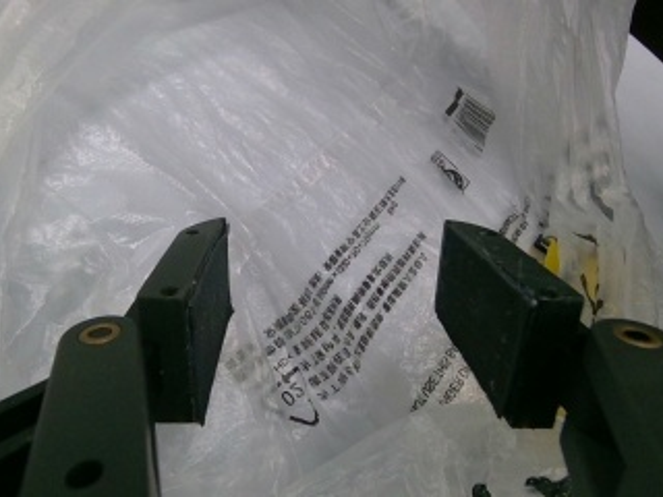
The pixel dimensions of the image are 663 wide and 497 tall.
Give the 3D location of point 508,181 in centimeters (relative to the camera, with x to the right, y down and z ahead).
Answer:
(8.5, -3.3, 22.6)

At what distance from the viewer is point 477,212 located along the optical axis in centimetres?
20.5

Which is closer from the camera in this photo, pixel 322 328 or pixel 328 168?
pixel 322 328

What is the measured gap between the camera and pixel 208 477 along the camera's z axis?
10.5 cm

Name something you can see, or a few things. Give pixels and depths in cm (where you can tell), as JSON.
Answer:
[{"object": "clear plastic bag", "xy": [266, 156]}, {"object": "barcode", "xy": [471, 117], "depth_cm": 23.4}]

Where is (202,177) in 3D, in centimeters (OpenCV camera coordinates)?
(-4.3, -2.4, 14.5)

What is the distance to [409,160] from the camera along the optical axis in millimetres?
197

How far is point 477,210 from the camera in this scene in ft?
0.67

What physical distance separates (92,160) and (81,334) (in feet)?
0.27

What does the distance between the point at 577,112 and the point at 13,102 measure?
0.23 metres

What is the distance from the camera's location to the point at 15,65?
0.421 ft

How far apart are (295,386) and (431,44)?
0.20 metres

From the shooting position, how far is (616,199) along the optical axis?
0.20m

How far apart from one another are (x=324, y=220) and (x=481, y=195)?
3.44 inches

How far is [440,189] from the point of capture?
7.83 inches

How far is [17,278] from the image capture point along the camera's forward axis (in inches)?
4.06

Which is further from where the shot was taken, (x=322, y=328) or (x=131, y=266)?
(x=322, y=328)

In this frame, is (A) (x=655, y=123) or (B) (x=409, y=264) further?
(A) (x=655, y=123)
